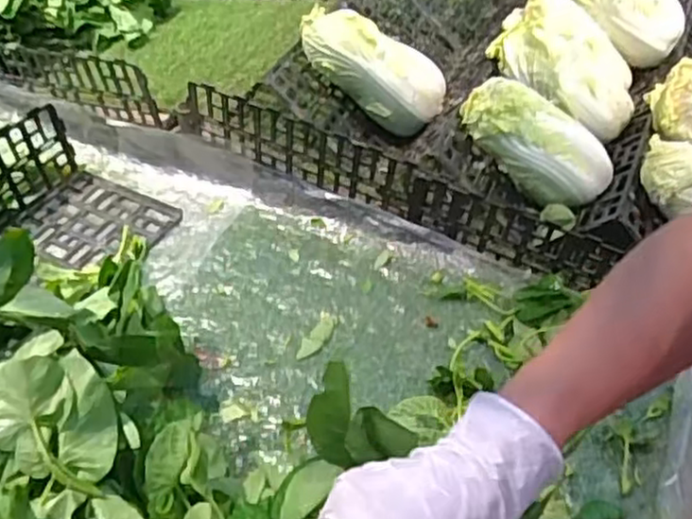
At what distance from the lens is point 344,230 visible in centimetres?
86.3

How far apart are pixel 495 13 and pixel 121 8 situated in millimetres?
623

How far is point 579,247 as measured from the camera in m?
0.78

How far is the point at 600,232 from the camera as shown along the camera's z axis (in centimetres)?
76.6

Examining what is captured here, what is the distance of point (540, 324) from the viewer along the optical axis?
73.0 cm

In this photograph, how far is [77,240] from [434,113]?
475 mm

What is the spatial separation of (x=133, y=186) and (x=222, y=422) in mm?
402

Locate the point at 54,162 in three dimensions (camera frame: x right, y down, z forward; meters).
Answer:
(-0.382, -0.128, 0.946)

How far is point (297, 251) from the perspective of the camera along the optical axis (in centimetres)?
85.1

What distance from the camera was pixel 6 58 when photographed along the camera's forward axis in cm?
101.3

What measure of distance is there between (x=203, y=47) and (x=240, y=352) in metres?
0.57

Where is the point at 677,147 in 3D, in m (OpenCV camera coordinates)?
(0.367, -0.124, 0.768)

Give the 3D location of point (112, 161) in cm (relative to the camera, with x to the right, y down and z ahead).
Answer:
(-32.2, -13.6, 99.2)

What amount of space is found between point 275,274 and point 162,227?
0.565ft

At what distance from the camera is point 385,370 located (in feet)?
2.42

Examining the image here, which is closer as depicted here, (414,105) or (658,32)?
(414,105)

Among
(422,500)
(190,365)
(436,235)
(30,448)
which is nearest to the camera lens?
(422,500)

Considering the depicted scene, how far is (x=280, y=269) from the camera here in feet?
2.73

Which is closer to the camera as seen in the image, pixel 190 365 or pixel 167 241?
pixel 190 365

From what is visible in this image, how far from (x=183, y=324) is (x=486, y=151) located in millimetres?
402

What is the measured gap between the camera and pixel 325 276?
0.82 meters

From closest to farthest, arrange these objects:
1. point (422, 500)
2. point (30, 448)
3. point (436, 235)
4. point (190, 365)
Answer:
point (422, 500), point (30, 448), point (190, 365), point (436, 235)

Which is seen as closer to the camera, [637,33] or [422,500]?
[422,500]
